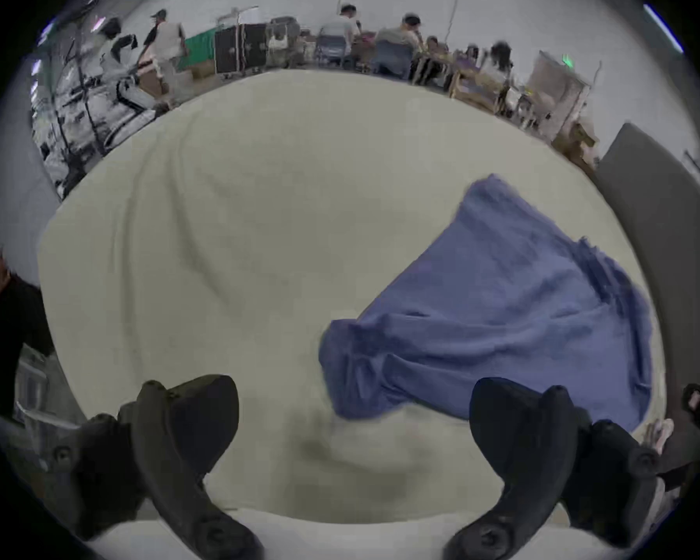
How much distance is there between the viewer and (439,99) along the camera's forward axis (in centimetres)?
61.6

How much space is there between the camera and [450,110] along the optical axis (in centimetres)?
53.2

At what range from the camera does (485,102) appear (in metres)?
1.61

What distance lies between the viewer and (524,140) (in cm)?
52.1
